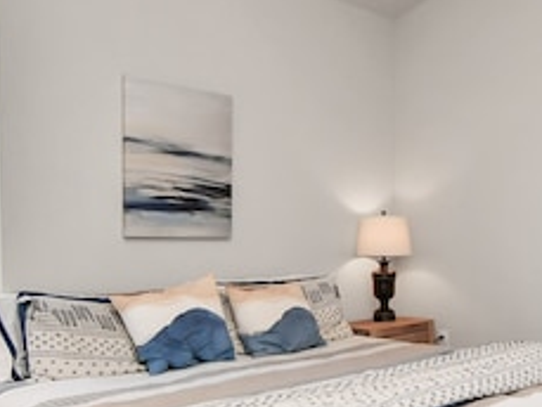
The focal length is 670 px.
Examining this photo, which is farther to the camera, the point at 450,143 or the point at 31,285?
the point at 450,143

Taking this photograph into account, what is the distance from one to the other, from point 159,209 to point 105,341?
0.94 m

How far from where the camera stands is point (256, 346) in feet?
10.7

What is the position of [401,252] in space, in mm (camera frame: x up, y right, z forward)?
(-318, 864, 4319)

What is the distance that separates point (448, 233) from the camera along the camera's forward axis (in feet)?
14.4

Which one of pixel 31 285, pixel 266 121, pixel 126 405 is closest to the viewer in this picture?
pixel 126 405

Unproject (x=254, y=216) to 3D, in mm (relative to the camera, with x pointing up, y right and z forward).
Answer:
(-83, -64, 4145)

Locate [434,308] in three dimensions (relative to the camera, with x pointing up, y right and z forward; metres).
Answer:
(-0.72, 1.13, 4.46)

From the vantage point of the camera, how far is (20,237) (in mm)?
3363

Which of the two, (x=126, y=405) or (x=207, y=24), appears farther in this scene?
(x=207, y=24)

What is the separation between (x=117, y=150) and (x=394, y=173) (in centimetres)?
198

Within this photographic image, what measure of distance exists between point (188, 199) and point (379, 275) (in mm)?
1378

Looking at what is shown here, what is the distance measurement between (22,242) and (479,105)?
8.84 feet

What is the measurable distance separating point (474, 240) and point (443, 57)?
4.17 feet

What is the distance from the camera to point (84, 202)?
3555 millimetres

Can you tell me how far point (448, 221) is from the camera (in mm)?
4383

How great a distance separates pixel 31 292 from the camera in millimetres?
3300

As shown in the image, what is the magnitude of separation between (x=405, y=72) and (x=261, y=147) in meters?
1.30

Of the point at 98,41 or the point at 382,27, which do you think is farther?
the point at 382,27

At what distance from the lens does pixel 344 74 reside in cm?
458

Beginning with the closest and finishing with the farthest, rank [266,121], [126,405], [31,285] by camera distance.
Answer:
[126,405] < [31,285] < [266,121]

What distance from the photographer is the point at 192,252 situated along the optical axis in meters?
3.91

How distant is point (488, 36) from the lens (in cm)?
417
